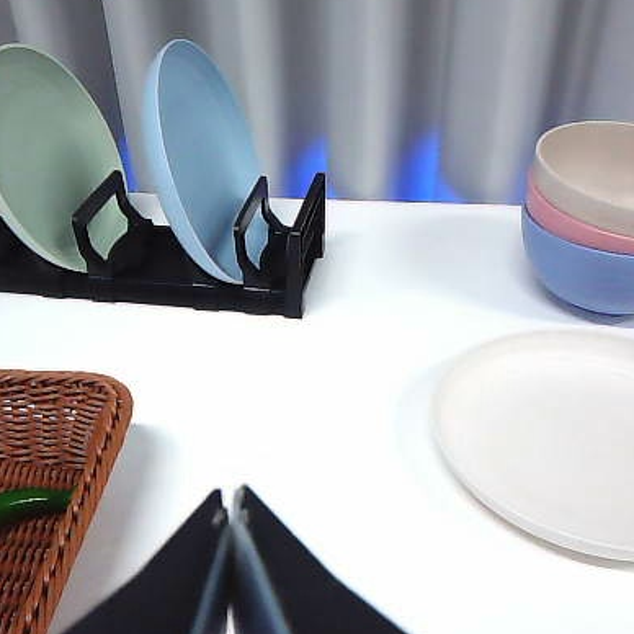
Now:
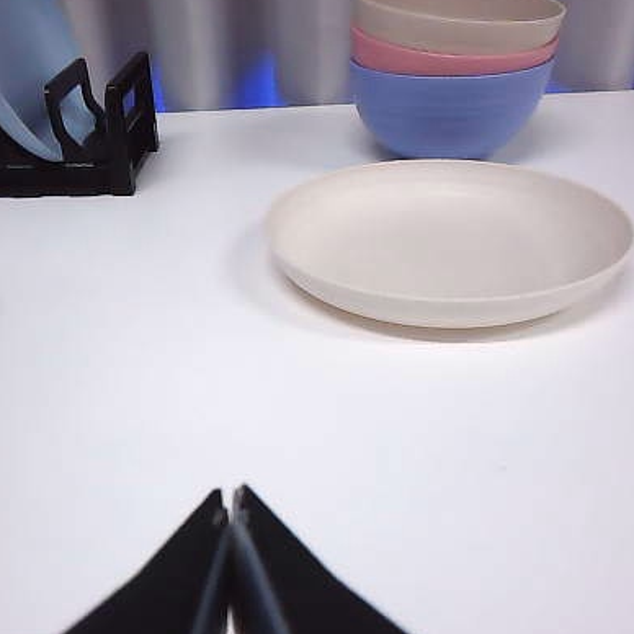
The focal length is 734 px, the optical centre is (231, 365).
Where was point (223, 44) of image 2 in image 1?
[392, 143]
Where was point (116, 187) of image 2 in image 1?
[288, 309]
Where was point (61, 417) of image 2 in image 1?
hidden
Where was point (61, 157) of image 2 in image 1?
[240, 281]
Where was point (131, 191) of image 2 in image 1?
[300, 314]
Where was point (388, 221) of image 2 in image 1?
[546, 391]
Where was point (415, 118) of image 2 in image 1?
[584, 278]
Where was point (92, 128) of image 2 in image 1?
[266, 238]
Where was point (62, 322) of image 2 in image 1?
[244, 479]
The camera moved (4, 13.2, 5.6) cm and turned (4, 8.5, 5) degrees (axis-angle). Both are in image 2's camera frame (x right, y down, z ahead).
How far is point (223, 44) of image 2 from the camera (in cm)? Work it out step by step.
In image 1: (392, 143)
Lens distortion: small
With the camera's turn undone = (392, 143) rotated by (-4, -8.5, -5) degrees = (262, 194)
Disparity in y = 194 − 44 = 150 px
Pixels from centre = 194 − 365 = -171 px
Depth = (focal length × move down − pixels from centre × move ahead) / disparity = (734 × 13.2 − (-171) × 5.6) / 150 = (9688.8 − (-957.6)) / 150 = 10646.4 / 150 = 71.0 cm
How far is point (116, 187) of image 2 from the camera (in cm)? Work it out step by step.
In image 1: (288, 309)
Lens distortion: small
With the camera's turn undone = (288, 309) rotated by (-4, -8.5, -5) degrees = (176, 360)
Disparity in y = 360 − 187 = 173 px
Pixels from centre = 360 − 365 = -5 px
Depth = (focal length × move down − pixels from centre × move ahead) / disparity = (734 × 13.2 − (-5) × 5.6) / 173 = (9688.8 − (-28)) / 173 = 9716.8 / 173 = 56.2 cm
